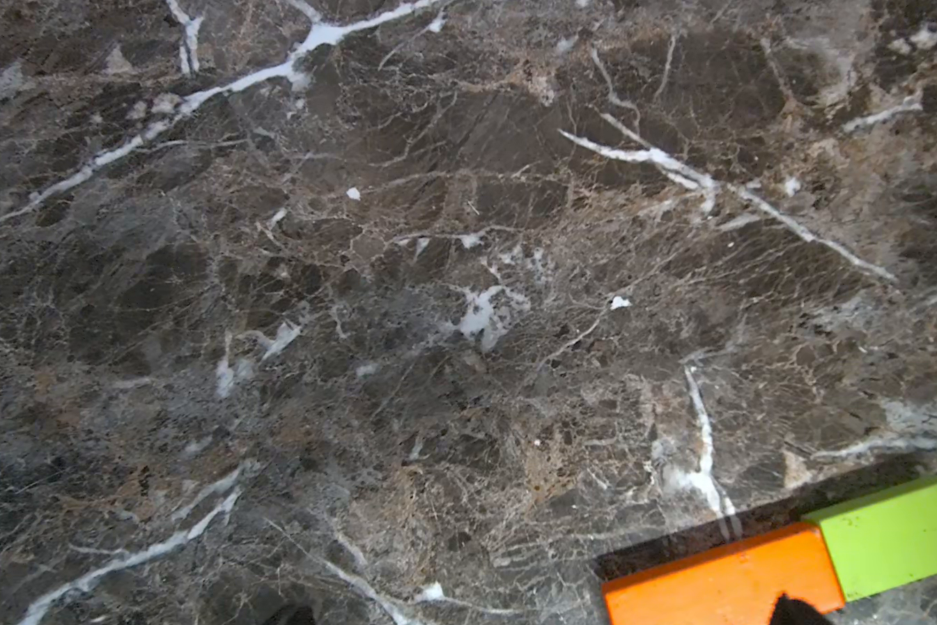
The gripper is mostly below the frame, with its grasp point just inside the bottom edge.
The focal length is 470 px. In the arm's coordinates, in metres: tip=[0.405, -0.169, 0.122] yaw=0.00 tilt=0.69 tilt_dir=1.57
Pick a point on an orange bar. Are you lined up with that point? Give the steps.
Orange bar: pixel (694, 605)
Where the gripper would land if lowered vertically: (537, 544)
Gap right in the image ≈ 0.060 m
Gap up in the image ≈ -0.020 m
Image right, in the arm's axes = (cos(yaw), sin(yaw)) = (cos(0.00), sin(0.00)) = (1.000, 0.000)
Image up, in the arm's axes = (-sin(yaw), cos(yaw)) = (0.000, 1.000)
Move = gap right × image right + gap up × image up = 0.060 × (1.000, 0.000) + (-0.020) × (0.000, 1.000) = (0.060, -0.020) m
New position = tip + move = (0.405, -0.169) + (0.060, -0.020) = (0.465, -0.189) m
Distance to move = √(0.060² + (-0.020)²) = 0.063 m
Lined up (within 0.02 m)? 0.063 ≥ 0.02, so no
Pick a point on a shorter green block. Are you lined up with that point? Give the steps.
Shorter green block: pixel (898, 535)
Where the gripper would land if lowered vertically: (537, 544)
Gap right in the image ≈ 0.141 m
Gap up in the image ≈ 0.004 m
Image right, in the arm's axes = (cos(yaw), sin(yaw)) = (cos(0.00), sin(0.00)) = (1.000, 0.000)
Image up, in the arm's axes = (-sin(yaw), cos(yaw)) = (0.000, 1.000)
Move = gap right × image right + gap up × image up = 0.141 × (1.000, 0.000) + 0.004 × (0.000, 1.000) = (0.141, 0.004) m
New position = tip + move = (0.405, -0.169) + (0.141, 0.004) = (0.546, -0.165) m
Distance to move = √(0.141² + 0.004²) = 0.141 m
Lined up (within 0.02 m)? 0.141 ≥ 0.02, so no
